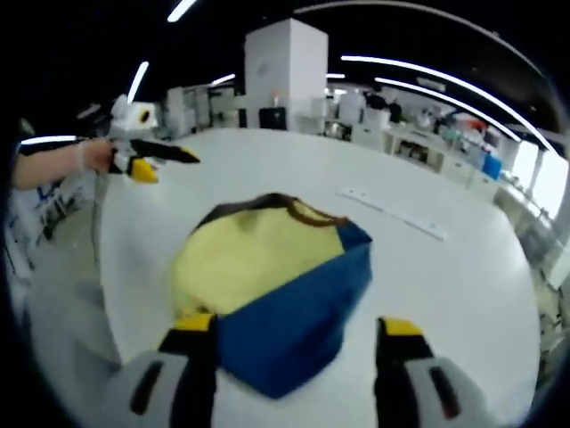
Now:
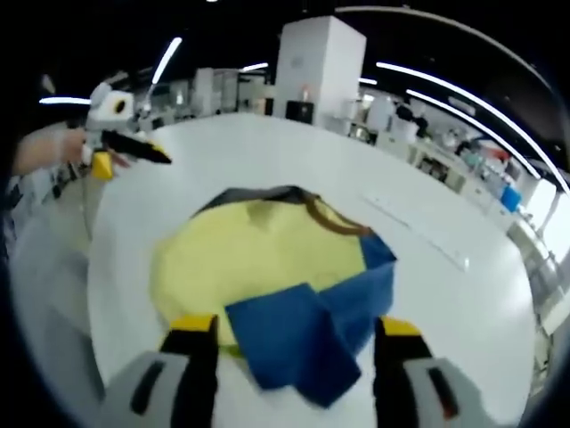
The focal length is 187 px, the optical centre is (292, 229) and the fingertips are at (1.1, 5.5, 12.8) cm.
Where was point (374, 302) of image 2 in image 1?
[354, 278]
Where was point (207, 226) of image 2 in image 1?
[204, 241]
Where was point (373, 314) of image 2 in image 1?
[354, 291]
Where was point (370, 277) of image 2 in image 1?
[348, 259]
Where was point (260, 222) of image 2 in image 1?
[249, 230]
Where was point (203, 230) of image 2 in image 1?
[202, 245]
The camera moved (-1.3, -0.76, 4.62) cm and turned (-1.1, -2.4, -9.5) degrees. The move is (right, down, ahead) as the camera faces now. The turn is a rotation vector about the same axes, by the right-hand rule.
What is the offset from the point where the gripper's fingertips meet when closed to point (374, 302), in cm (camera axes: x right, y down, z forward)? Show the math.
Same point in image 1: (354, 278)
Lens distortion: too large to triangulate
Estimated depth: about 19.2 cm
Right of the camera: about 9.5 cm
Down from the camera: about 8.6 cm
Offset = (right, down, depth) - fingertips = (9.5, 8.6, 19.2) - (1.1, 5.5, 12.8) = (8.4, 3.1, 6.4) cm
Is that point where the fingertips would close? no
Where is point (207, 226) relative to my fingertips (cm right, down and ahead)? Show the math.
Same point in image 1: (204, 241)
Lens distortion: small
Without the rotation = (204, 241) rotated by (1.1, 2.4, 9.5) degrees = (213, 223)
Parallax in x = 213 - 207 = 6 px, too small to triangulate
Estimated depth: about 19.5 cm
Right of the camera: about -9.7 cm
Down from the camera: about -0.4 cm
Offset = (right, down, depth) - fingertips = (-9.7, -0.4, 19.5) - (1.1, 5.5, 12.8) = (-10.8, -5.9, 6.7) cm
Is that point where the fingertips would close? no
